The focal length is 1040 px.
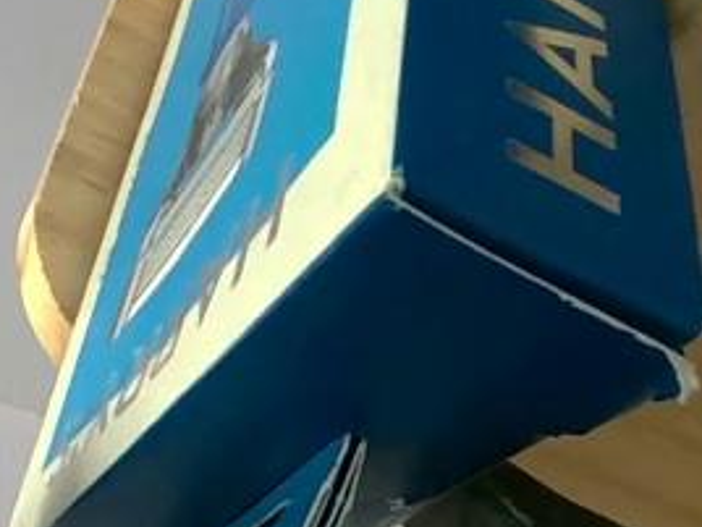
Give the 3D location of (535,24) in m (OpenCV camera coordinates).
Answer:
(0.018, -0.023, 0.106)

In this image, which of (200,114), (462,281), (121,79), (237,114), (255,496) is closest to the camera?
(462,281)

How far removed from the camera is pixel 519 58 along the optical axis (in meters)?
0.101

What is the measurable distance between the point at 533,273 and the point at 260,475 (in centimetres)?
4.5

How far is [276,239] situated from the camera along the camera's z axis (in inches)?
4.01

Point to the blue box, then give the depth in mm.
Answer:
(517, 64), 100 mm

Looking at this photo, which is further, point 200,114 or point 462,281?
point 200,114

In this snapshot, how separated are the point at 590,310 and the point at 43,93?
43.9 centimetres

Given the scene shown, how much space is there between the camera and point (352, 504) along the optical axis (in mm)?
118

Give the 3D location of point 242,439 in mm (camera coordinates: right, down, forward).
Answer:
(-12, 19, 112)

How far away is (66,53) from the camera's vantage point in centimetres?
46.6

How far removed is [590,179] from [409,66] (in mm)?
19

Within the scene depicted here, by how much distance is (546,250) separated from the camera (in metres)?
0.087

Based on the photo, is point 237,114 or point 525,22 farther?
point 237,114

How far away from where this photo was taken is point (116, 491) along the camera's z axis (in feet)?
0.412

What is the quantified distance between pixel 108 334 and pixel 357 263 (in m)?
0.077

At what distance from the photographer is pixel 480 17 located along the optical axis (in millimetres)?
101

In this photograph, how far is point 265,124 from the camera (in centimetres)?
12.5
